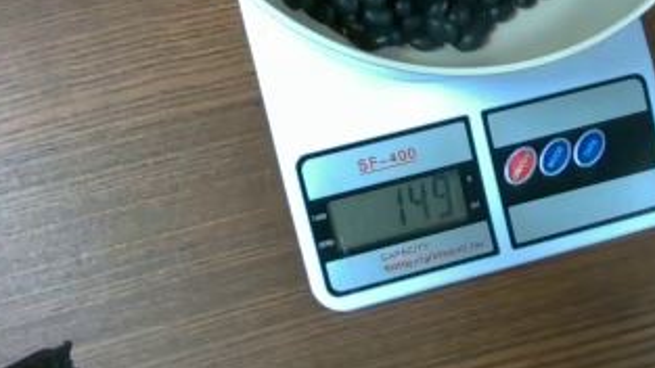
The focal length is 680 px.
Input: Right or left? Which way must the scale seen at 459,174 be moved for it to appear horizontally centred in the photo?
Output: left
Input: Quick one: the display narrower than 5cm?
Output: yes
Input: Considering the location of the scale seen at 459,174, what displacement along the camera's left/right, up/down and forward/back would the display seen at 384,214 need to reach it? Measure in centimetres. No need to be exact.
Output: right 3cm; up 2cm; forward 0cm
